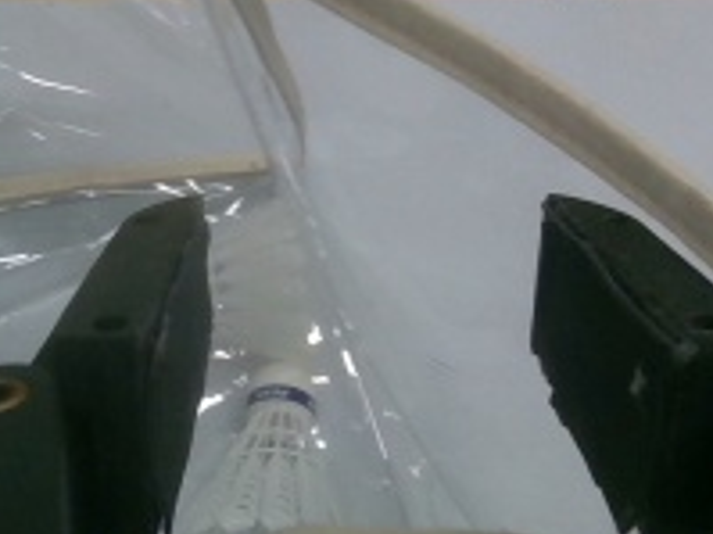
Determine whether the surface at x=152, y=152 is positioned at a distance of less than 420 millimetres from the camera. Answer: Yes
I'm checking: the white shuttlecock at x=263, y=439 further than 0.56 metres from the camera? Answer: No
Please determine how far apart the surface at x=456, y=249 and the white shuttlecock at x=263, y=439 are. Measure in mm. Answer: Somewhere around 145 millimetres.
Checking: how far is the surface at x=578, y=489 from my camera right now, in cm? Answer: The surface at x=578, y=489 sits about 33.9 centimetres away.
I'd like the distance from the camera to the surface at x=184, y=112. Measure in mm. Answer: About 337 millimetres from the camera.
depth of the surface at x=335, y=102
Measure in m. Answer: Close to 0.373 metres.
